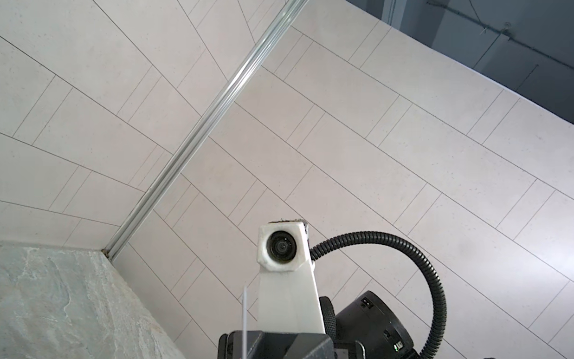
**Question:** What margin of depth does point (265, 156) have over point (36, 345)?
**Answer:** by 434 millimetres

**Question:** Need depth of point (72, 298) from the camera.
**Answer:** Depth: 568 millimetres.

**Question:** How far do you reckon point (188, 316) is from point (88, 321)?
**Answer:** It's about 281 millimetres.

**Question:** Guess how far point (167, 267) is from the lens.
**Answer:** 826 millimetres.

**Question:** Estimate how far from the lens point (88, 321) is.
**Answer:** 549 millimetres or so.

